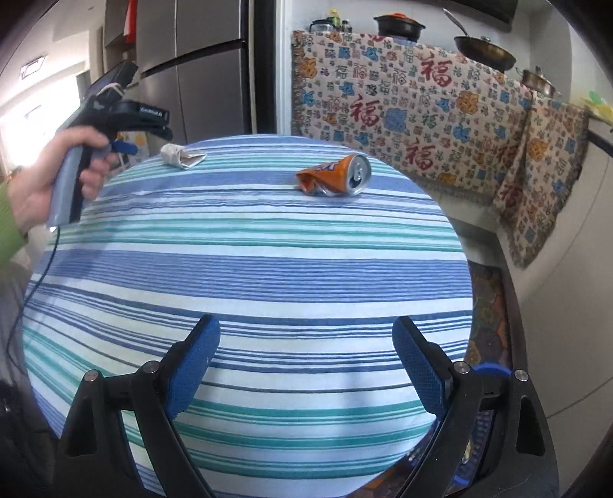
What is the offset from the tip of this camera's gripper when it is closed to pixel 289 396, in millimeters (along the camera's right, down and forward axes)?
(-10, 52, -2)

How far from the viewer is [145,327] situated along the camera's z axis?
0.151 metres

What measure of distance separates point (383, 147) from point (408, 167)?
0.423 feet

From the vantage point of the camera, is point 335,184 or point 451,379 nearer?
point 451,379

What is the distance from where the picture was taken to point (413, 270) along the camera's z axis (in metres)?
0.207

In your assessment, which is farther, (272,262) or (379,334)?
(272,262)

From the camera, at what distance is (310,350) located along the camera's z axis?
0.151m

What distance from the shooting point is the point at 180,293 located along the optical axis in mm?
179

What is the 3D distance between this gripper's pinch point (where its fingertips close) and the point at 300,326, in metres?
0.039

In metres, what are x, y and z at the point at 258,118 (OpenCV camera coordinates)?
(-0.191, -0.566, 0.862)

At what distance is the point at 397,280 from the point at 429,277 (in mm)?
36

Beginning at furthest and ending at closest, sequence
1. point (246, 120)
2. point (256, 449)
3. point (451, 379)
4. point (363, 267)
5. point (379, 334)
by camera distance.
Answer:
point (246, 120)
point (363, 267)
point (379, 334)
point (256, 449)
point (451, 379)

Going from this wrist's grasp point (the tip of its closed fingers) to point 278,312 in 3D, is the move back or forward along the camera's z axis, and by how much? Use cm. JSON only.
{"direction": "forward", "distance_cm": 4.3}

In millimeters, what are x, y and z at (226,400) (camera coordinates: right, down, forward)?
(-48, 92, 121)

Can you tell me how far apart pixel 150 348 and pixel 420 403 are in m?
0.196

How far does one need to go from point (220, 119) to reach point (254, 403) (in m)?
1.144

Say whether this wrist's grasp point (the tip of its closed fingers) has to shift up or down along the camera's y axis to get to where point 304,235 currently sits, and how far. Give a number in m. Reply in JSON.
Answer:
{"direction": "up", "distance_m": 0.054}

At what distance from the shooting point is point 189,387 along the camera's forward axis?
74 mm

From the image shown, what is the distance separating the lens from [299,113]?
33.21 inches

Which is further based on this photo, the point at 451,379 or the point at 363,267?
the point at 363,267

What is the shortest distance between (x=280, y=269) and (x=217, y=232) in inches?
3.42

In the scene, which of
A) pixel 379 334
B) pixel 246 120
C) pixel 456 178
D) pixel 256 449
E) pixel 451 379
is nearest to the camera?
pixel 451 379

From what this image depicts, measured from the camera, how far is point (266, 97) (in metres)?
0.784

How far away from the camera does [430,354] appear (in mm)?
76

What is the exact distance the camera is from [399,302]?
18.1 cm

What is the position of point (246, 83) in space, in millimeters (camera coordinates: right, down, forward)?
(-240, -713, 779)

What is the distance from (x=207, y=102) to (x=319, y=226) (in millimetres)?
1061
